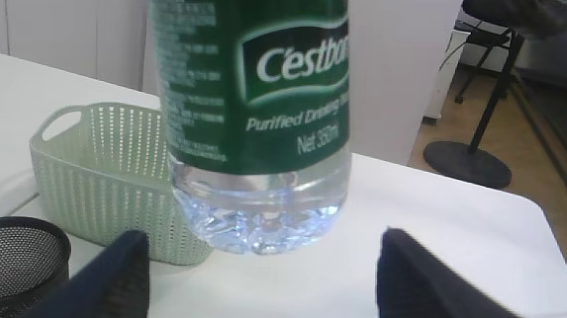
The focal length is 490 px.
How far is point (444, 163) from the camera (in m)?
2.426
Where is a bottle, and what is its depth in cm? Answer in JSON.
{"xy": [249, 83], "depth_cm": 12.0}
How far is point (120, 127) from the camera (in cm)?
58.2
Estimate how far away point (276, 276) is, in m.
0.488
